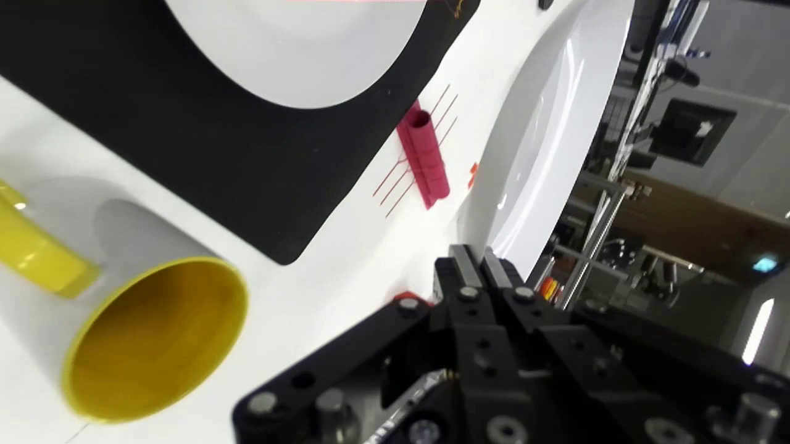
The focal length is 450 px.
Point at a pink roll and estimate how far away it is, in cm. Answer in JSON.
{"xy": [428, 155], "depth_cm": 51.2}
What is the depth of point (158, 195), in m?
0.272
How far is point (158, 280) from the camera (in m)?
0.251
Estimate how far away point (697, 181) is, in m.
4.467
